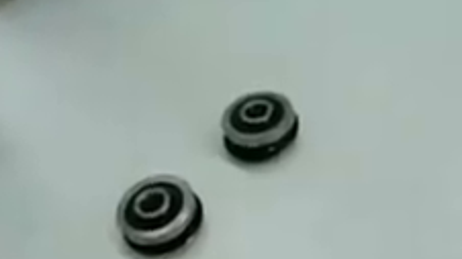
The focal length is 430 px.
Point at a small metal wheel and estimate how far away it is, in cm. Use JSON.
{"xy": [158, 215], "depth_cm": 20.4}
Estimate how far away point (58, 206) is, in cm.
25.5
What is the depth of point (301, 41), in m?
0.318
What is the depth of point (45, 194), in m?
0.266
